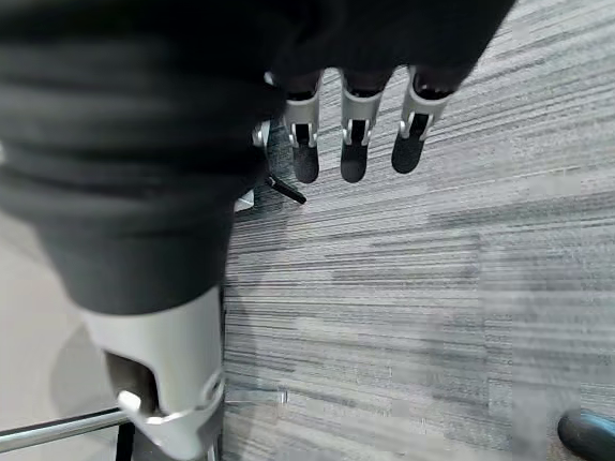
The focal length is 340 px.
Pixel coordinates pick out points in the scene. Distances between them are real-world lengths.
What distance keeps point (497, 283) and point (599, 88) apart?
0.328 meters

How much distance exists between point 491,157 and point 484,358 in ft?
1.103

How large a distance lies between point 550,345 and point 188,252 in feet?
1.995

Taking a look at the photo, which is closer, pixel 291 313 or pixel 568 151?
pixel 568 151

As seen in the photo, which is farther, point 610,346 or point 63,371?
point 63,371

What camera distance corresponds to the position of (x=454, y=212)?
2.036 feet

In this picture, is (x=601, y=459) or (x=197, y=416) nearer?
(x=197, y=416)

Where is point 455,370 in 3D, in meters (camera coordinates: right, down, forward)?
(0.246, 0.233, 0.568)

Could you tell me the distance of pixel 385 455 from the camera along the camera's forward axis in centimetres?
59.9

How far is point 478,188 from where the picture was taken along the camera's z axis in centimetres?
60.6

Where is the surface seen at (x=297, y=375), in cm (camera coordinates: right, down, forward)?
(-2.2, 32.2, 73.6)

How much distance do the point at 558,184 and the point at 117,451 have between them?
1340 millimetres

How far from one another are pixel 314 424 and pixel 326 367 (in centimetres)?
11.8

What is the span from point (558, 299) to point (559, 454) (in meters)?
0.214

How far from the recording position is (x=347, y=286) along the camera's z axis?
2.340ft

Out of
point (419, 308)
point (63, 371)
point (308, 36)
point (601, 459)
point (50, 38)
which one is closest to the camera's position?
point (50, 38)

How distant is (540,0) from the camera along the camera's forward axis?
610 mm

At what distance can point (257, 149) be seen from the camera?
66mm

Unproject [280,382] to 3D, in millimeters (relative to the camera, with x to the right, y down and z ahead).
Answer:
(-62, 346, 757)

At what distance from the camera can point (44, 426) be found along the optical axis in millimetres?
550

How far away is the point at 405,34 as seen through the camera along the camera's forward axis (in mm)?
63

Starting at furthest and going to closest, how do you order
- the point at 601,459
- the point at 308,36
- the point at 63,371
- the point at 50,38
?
the point at 63,371 > the point at 601,459 > the point at 308,36 > the point at 50,38

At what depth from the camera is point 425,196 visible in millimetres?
656
